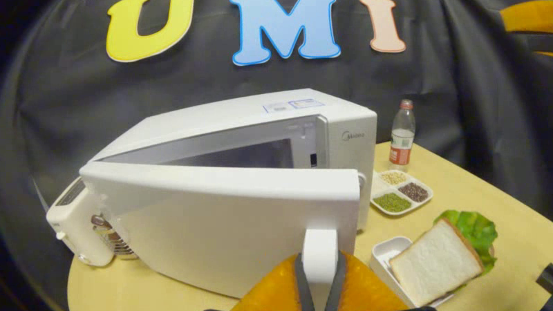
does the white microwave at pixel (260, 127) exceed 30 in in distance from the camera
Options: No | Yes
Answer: No
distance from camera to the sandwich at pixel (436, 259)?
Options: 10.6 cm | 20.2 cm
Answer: 20.2 cm
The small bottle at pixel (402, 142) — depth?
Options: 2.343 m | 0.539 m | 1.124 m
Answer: 0.539 m
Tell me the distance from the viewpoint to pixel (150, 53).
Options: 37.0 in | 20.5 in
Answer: 20.5 in
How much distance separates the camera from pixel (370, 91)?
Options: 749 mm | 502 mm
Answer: 749 mm
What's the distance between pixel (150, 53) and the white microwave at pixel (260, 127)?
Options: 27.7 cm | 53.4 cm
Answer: 53.4 cm
